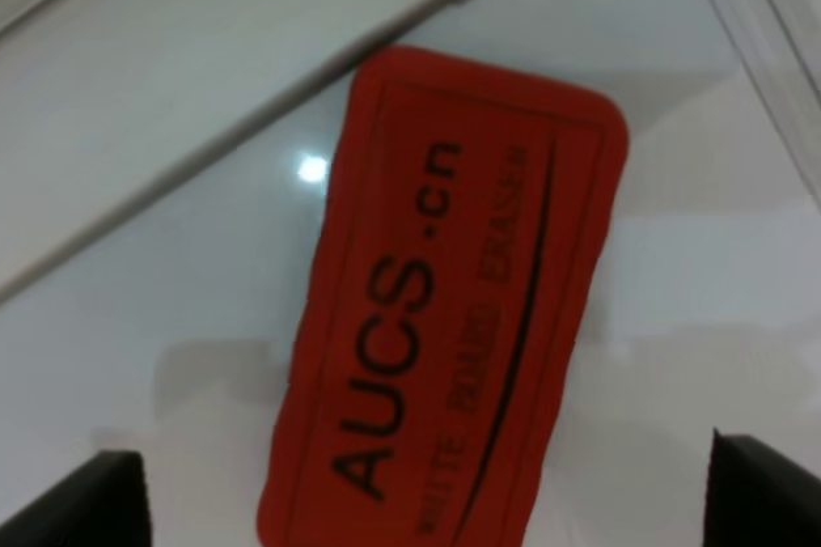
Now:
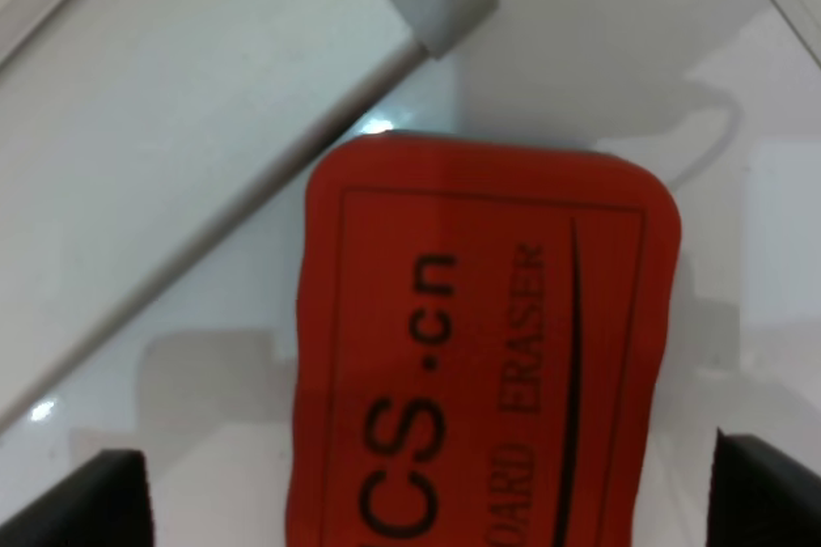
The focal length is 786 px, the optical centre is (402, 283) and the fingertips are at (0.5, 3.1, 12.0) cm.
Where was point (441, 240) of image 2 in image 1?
[453, 132]
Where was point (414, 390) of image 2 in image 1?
[413, 252]
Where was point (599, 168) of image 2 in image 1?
[574, 88]
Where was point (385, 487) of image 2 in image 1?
[379, 330]
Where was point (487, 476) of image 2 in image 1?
[461, 329]
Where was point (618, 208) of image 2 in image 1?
[583, 122]
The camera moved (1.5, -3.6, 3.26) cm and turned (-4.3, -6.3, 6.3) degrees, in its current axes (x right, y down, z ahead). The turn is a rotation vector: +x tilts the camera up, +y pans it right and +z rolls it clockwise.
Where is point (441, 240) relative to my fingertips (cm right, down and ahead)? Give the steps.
Match in image 1: (453, 132)
Lens distortion: small
Corrected for the turn = (453, 132) rotated by (4.3, 6.3, -6.3) degrees = (522, 58)
Shift in y = 58 - 240 = -182 px
Pixels from centre = 58 - 283 = -225 px
Depth = (focal length * move down - pixels from centre * move ahead) / shift = (786 * (-3.6) - (-225) * 3.26) / (-182) = (-2829.6 - (-733.5)) / (-182) = -2096.1 / (-182) = 11.5 cm
Right of the camera = (x - centre x) * depth / focal length = (441 - 402) * 11.5 / 786 = 0.6 cm
Down from the camera = (y - centre y) * depth / focal length = (240 - 283) * 11.5 / 786 = -0.6 cm
From the fingertips = (right, down, depth) - fingertips = (0.6, -0.6, 11.5) - (0.5, 3.1, 12.0) = (0.1, -3.7, -0.5) cm
Is that point where the fingertips would close? no
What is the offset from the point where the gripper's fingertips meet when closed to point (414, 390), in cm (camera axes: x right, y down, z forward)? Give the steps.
Match in image 1: (413, 252)
Lens distortion: small
Corrected for the turn = (413, 252) rotated by (4.3, 6.3, -6.3) degrees = (493, 186)
Shift in y = 186 - 390 = -204 px
Pixels from centre = 186 - 283 = -97 px
Depth = (focal length * move down - pixels from centre * move ahead) / shift = (786 * (-3.6) - (-97) * 3.26) / (-204) = (-2829.6 - (-316.22)) / (-204) = -2513.38 / (-204) = 12.3 cm
Right of the camera = (x - centre x) * depth / focal length = (414 - 402) * 12.3 / 786 = 0.2 cm
Down from the camera = (y - centre y) * depth / focal length = (390 - 283) * 12.3 / 786 = 1.7 cm
From the fingertips = (right, down, depth) - fingertips = (0.2, 1.7, 12.3) - (0.5, 3.1, 12.0) = (-0.3, -1.4, 0.3) cm
Is that point where the fingertips would close? maybe
